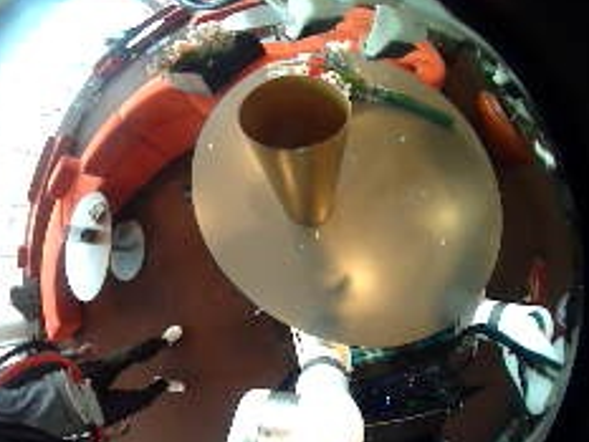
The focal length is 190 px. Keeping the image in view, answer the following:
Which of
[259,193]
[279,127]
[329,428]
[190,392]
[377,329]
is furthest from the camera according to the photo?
[190,392]

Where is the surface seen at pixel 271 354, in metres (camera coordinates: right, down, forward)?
(-0.112, 0.854, 1.010)

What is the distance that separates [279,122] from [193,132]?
146.0 centimetres

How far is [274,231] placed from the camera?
43.4 centimetres

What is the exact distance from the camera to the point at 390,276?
1.265 feet

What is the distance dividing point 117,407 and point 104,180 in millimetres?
1644

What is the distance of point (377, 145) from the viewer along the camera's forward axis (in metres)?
0.47

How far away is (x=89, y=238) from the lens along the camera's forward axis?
33.63 inches

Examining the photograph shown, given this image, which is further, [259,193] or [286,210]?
[259,193]

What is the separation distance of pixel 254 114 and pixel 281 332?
3.851ft

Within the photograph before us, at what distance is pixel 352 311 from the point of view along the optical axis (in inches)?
14.70

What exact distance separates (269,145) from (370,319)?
380 millimetres

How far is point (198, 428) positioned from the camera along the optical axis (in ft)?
2.64

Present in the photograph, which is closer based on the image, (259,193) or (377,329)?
(377,329)

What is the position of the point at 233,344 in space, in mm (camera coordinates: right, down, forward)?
(-386, 828, 1040)

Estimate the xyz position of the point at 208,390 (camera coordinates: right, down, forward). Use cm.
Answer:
(-60.0, 125.8, 93.4)

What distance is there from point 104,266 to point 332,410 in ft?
4.78

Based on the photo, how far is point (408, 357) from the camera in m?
0.39

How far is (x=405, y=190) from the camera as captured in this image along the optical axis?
1.412ft

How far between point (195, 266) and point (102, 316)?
1.47m

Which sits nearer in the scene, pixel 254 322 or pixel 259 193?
pixel 259 193

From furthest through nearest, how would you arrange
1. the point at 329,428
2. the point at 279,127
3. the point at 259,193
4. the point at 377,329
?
the point at 259,193 > the point at 377,329 > the point at 279,127 > the point at 329,428

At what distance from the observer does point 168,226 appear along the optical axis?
1.33 metres
